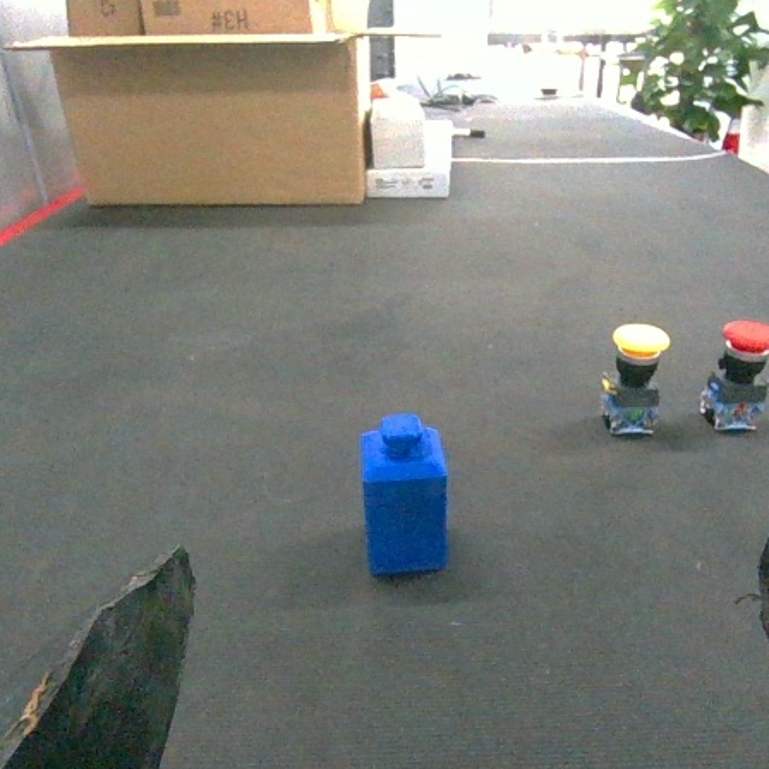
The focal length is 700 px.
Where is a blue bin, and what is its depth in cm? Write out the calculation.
Location: (402, 452)
Endpoints: (365, 496), (447, 490)
Apparent span = √((447 − 365)² + (496 − 490)²) = 82 px
True span ≈ 4.4 cm
Depth = focal length × true span / apparent span = 700 × 4.4 / 82 = 37.6 cm
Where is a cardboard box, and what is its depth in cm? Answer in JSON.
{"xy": [112, 18], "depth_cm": 101.7}
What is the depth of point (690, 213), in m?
1.070
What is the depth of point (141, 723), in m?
0.081
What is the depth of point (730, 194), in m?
1.161
